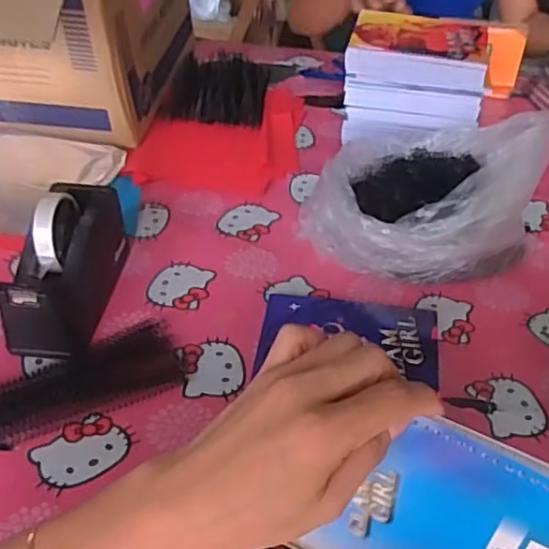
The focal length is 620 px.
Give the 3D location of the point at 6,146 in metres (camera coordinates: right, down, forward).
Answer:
(-0.426, -0.195, 1.091)

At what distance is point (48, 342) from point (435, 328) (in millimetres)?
424

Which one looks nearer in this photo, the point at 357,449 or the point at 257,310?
the point at 357,449

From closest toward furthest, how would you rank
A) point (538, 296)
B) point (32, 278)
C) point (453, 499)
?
1. point (453, 499)
2. point (32, 278)
3. point (538, 296)

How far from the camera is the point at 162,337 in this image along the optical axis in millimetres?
707

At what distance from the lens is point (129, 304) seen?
76.3 centimetres

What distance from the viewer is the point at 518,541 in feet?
0.960

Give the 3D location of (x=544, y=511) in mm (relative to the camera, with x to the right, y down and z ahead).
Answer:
(131, 114, 278)

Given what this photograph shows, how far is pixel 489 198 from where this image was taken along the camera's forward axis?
724mm

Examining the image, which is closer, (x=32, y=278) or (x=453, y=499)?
(x=453, y=499)

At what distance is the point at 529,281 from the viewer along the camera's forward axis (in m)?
0.786

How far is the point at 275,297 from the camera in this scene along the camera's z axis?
0.749 m

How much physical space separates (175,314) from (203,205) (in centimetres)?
23.3

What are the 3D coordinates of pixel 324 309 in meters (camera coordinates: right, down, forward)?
(0.061, 0.044, 0.734)

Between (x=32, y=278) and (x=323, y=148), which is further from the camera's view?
(x=323, y=148)

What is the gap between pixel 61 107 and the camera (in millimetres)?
1038

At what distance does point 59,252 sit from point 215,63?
2.289 ft

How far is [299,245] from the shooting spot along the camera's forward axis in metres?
0.841

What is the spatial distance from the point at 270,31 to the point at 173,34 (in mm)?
1441

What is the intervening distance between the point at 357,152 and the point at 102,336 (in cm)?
42.1

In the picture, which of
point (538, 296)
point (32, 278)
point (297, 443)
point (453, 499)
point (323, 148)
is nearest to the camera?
point (297, 443)

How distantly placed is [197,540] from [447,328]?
1.672 ft

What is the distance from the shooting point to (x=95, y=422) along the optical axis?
0.628 m
